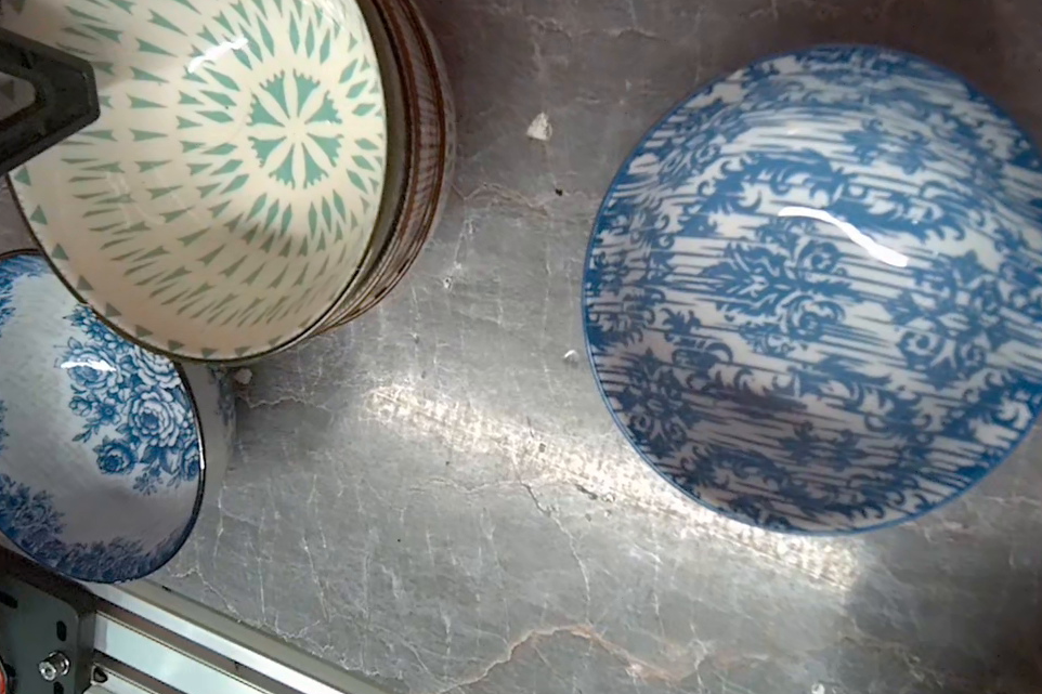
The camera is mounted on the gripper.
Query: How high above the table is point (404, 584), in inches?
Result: 0.0 inches
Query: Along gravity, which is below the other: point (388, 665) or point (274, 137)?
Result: point (388, 665)
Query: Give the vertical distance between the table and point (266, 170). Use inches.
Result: 1.7 inches
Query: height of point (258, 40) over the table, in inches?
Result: 1.8 inches
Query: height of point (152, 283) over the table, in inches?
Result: 3.0 inches
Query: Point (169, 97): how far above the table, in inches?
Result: 2.1 inches
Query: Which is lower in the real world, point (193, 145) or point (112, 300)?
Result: point (193, 145)
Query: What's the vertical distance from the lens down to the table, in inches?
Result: 10.0 inches
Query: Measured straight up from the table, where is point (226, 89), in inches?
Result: 1.8 inches
